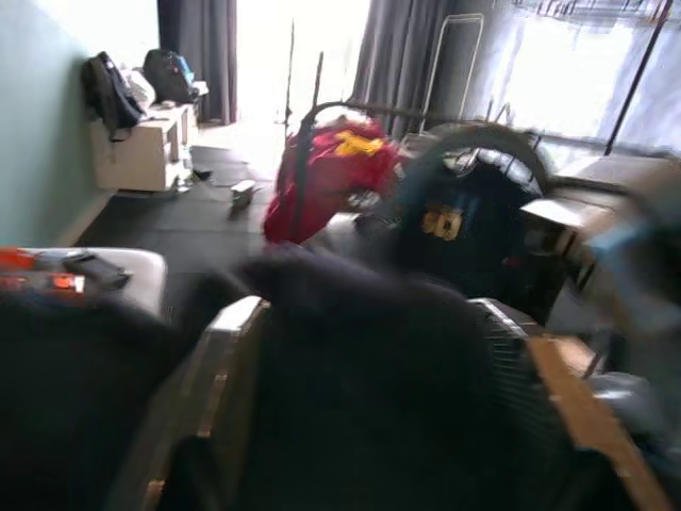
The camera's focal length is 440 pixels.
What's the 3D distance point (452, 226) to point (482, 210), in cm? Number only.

7.9

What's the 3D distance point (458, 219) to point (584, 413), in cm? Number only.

101.5

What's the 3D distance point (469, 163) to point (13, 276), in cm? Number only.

113.7

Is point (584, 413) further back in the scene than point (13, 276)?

Nope

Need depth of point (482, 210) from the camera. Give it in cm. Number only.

104.0

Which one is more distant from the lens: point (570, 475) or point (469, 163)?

point (469, 163)

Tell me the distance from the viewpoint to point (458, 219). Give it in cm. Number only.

105.1

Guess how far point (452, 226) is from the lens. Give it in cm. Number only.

105.6

